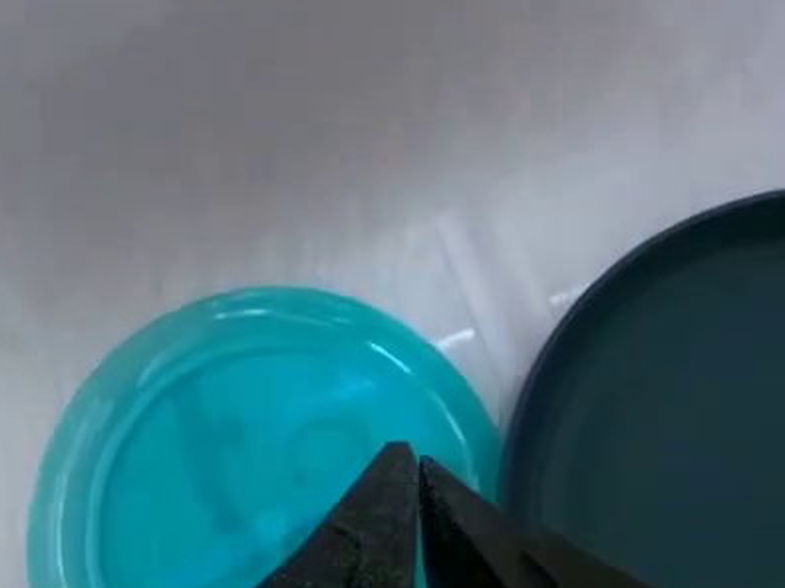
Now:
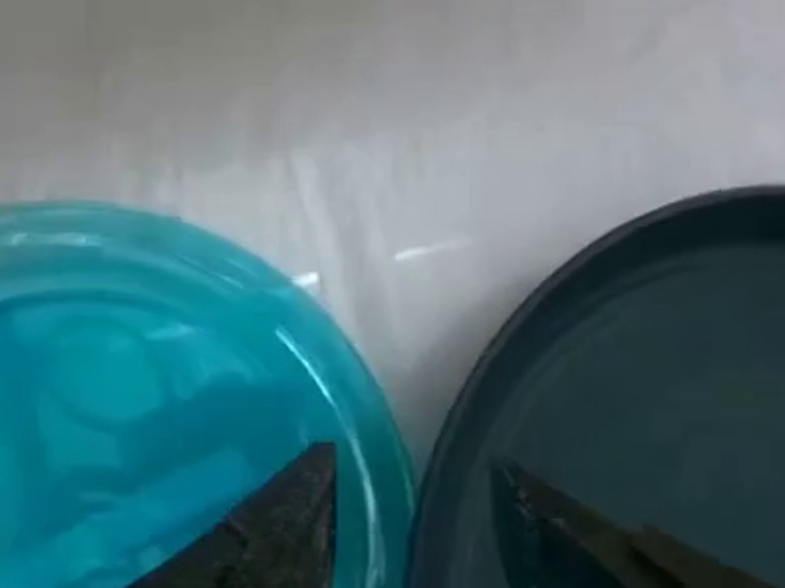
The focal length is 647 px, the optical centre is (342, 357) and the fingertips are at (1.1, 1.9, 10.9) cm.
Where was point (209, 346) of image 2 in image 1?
[345, 382]
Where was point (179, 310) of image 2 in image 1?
[327, 354]
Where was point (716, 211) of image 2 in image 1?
[723, 220]
